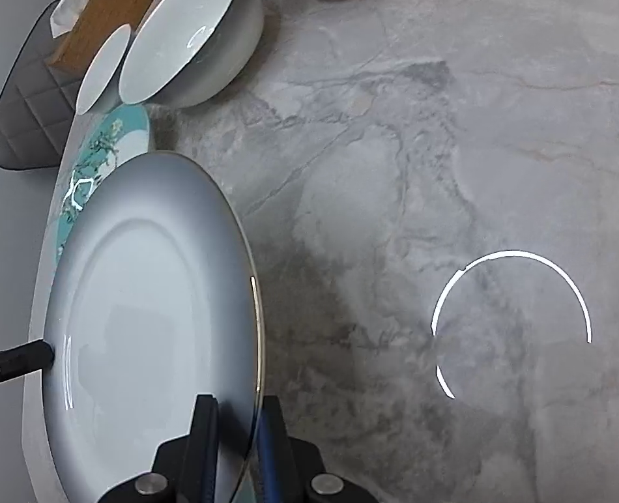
Out of the grey plate @ (142,339) and the spot at (391,88), which is closer in?
the grey plate @ (142,339)
The spot at (367,197) is how far from the camera? Don't use digits.
nineteen centimetres
Identify the one closer to the camera: the spot at (560,368) or the spot at (88,375).
the spot at (560,368)
Is the gap between the camera and the spot at (75,374) smaller than 10 centimetres? Write 1 for yes and 0 for no.
0
please estimate depth for the spot at (49,397)
Don't use digits.
twenty centimetres
How far off is the spot at (70,282) from whoever took this picture? Don't use digits.
twenty-one centimetres
Determine the distance from the spot at (560,368) to the grey plate @ (142,339). Don't use digits.
seventeen centimetres
